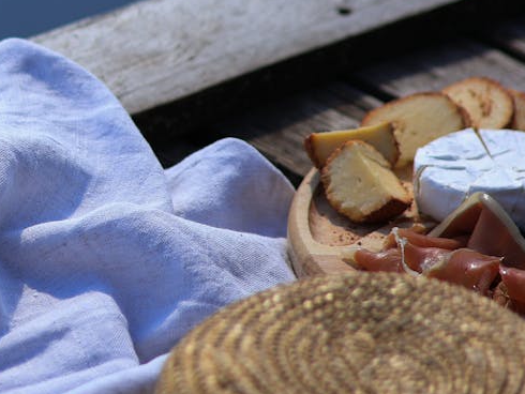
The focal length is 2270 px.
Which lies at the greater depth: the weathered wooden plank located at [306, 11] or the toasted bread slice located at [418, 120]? weathered wooden plank
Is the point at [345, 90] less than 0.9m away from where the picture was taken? Nope
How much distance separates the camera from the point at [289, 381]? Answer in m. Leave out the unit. 1.02
